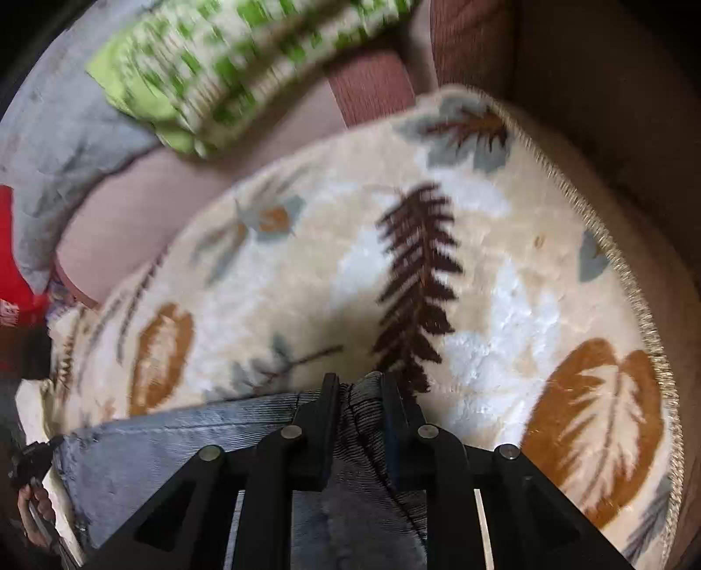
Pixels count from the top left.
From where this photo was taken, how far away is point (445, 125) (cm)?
Looks like 22.0cm.
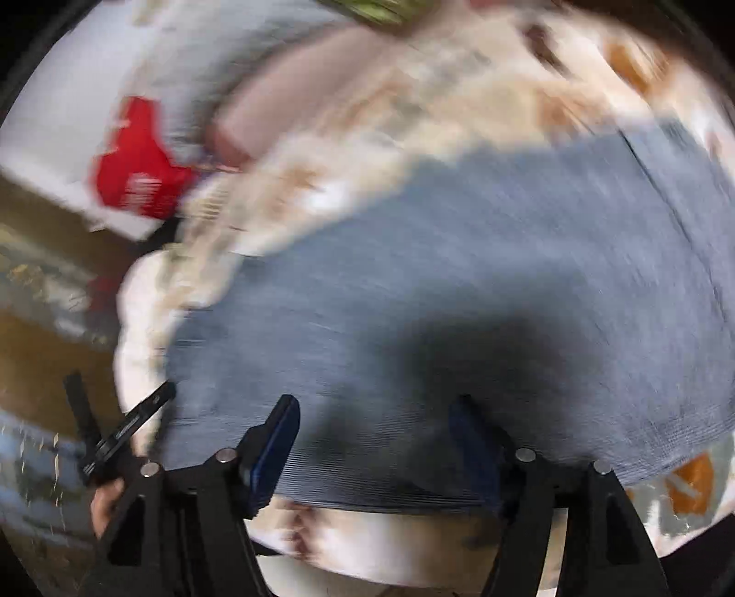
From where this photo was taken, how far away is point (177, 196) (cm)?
Looks like 65.1cm.
